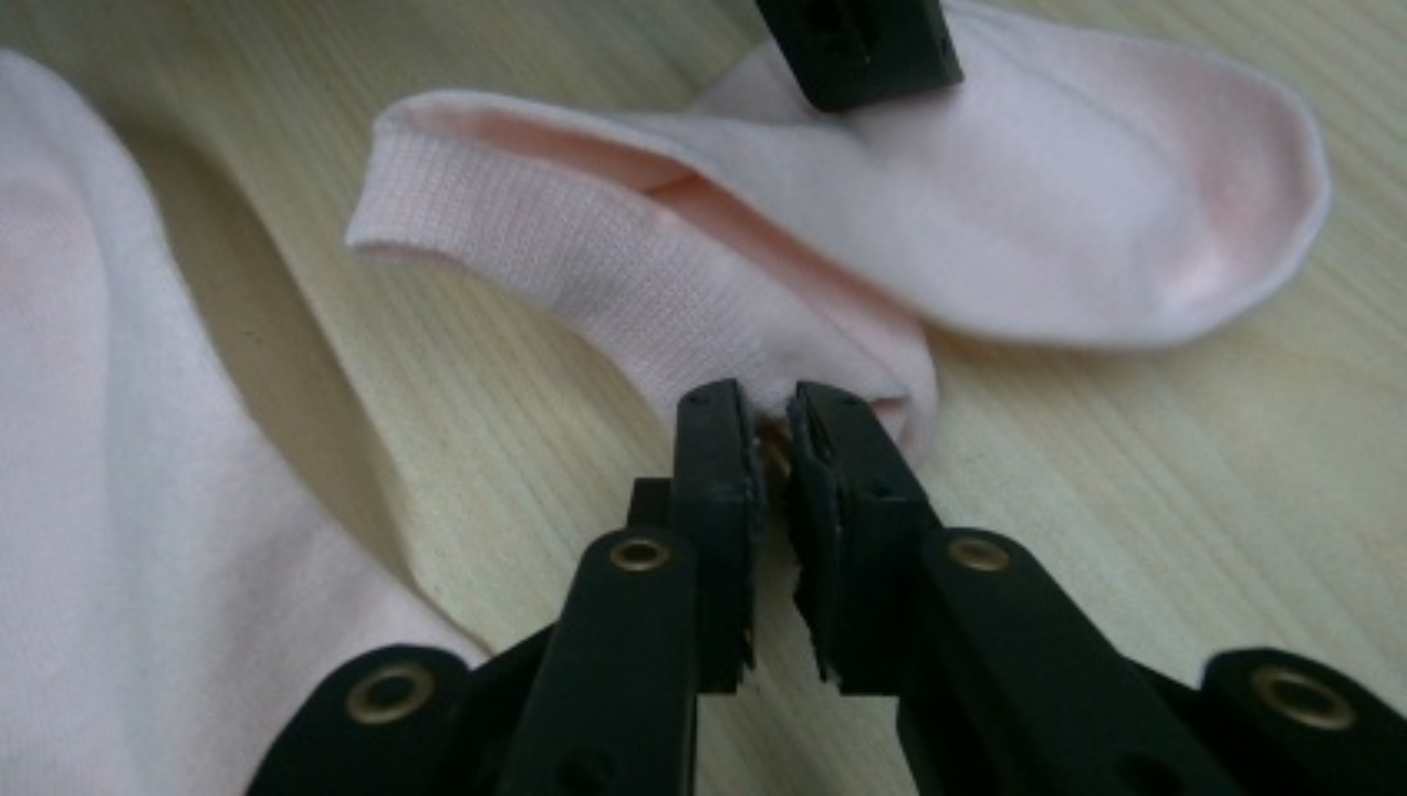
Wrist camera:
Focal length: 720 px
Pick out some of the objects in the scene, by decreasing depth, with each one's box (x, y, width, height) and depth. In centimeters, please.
1. light pink cloth: [348, 3, 983, 455], 11.9 cm
2. light pink cloth: [0, 53, 478, 743], 9.4 cm

